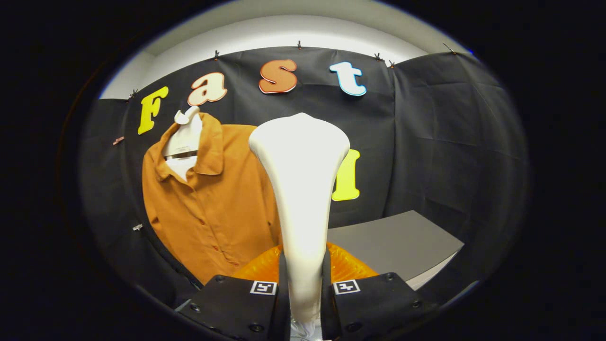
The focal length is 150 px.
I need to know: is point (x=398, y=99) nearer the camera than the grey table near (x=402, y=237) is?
No
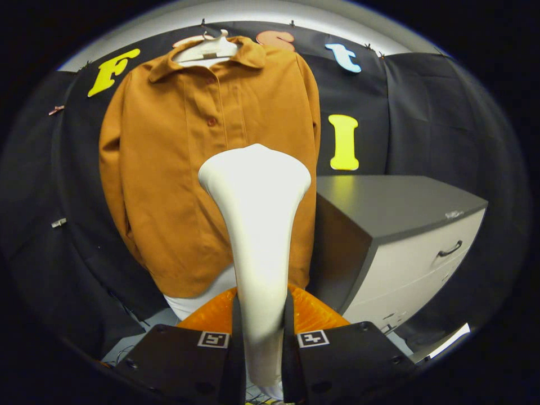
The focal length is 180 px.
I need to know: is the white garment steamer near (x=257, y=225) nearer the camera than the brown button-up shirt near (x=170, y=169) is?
Yes
